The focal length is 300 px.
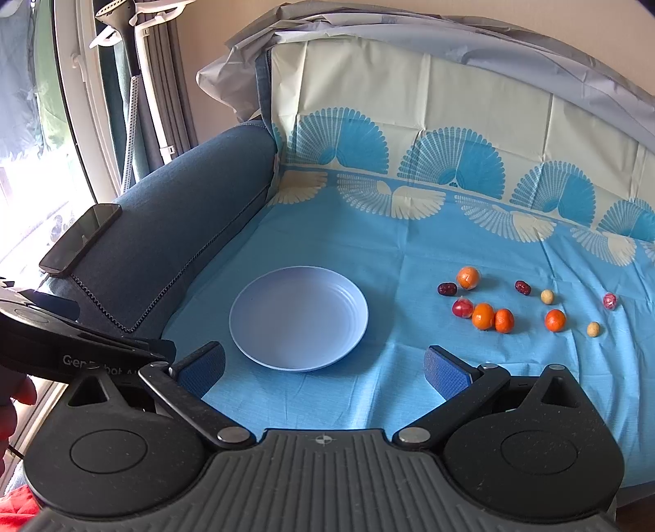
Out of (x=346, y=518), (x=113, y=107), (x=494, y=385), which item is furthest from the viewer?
(x=113, y=107)

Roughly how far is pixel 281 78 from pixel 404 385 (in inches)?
29.43

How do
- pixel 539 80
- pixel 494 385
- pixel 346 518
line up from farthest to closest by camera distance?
pixel 539 80 → pixel 494 385 → pixel 346 518

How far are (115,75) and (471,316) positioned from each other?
3.796ft

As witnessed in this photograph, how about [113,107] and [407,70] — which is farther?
[113,107]

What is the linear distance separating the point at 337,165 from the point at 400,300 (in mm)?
421

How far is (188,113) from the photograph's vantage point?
96.7 cm

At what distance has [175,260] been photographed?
0.461 metres

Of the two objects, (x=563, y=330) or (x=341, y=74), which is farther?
(x=341, y=74)

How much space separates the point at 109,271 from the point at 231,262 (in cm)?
23.1

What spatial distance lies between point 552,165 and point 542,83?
0.208 meters

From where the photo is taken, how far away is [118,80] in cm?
65.9

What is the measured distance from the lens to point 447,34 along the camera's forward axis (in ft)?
1.605

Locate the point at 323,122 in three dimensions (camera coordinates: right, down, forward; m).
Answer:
(-0.005, -0.374, 0.690)

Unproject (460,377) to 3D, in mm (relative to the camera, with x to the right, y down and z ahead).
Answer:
(47, 36, 95)

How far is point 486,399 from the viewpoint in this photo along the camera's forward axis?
7.0 centimetres

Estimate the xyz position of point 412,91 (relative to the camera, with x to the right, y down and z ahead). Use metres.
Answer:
(0.202, -0.426, 0.603)

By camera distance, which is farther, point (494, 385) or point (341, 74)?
point (341, 74)

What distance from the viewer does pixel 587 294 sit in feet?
1.420

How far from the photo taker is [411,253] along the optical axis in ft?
1.823

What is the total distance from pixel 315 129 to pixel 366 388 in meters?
0.612

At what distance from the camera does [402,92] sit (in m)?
0.611

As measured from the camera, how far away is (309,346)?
406 mm
